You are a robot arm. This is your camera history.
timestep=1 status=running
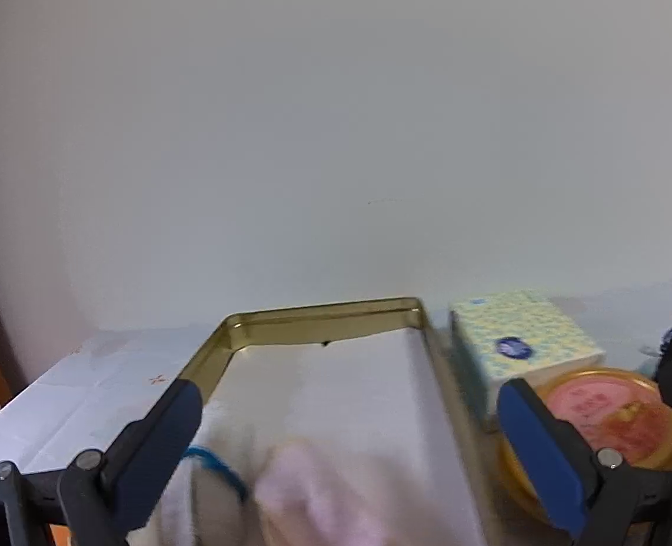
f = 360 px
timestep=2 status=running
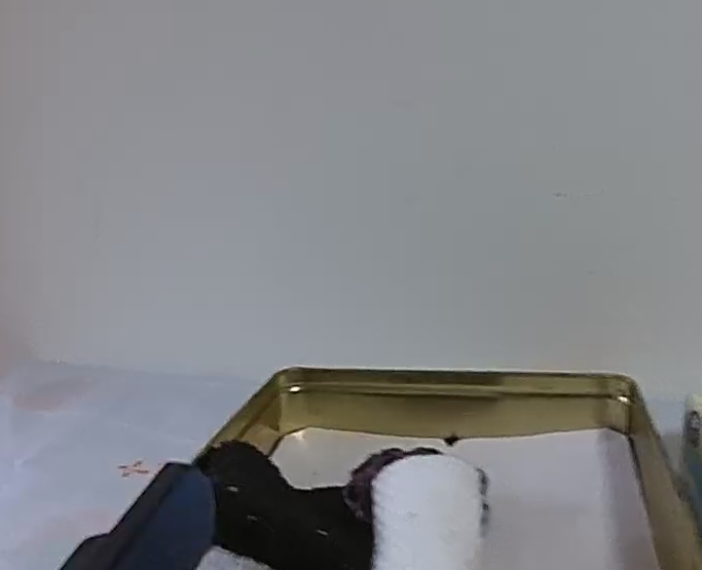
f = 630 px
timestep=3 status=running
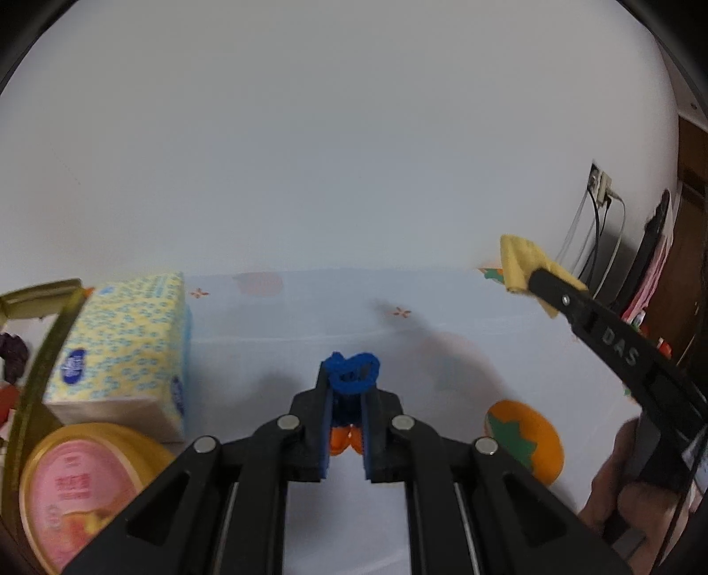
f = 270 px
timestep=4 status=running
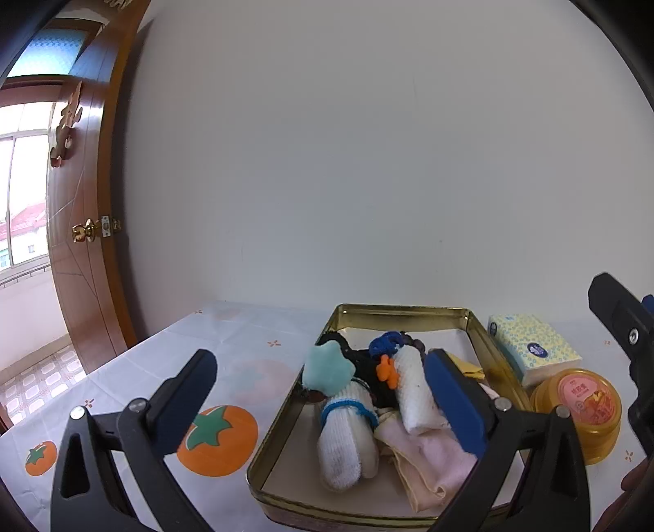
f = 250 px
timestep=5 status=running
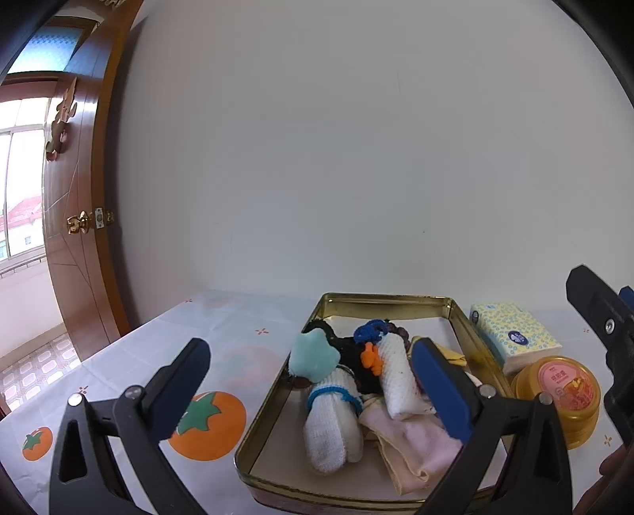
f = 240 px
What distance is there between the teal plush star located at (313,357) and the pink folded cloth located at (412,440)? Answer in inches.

about 4.1 inches

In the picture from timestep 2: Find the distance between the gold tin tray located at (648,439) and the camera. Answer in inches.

about 9.6 inches

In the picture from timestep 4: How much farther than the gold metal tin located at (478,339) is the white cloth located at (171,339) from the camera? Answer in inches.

about 2.7 inches

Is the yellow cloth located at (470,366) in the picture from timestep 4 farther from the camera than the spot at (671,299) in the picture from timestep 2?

nope

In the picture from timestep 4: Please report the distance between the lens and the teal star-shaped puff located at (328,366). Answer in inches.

about 7.0 inches

